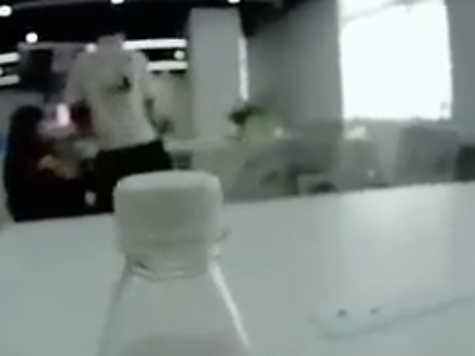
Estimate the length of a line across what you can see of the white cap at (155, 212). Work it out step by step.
Physical size ≈ 2.9 cm
Edge pixels: (117, 217), (220, 204)
Size in pixels = √((220 − 117)² + (217 − 204)²) = 104 px
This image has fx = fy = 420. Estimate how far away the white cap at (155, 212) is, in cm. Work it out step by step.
Distance from the camera = focal length × physical size / size in pixels = 420 × 2.9 / 104 = 11.7 cm
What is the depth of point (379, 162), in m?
2.697
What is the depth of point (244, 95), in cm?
560.3
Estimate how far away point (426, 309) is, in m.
0.384
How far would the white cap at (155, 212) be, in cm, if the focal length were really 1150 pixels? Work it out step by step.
Distance from the camera = focal length × physical size / size in pixels = 1150 × 2.9 / 104 = 32.1 cm
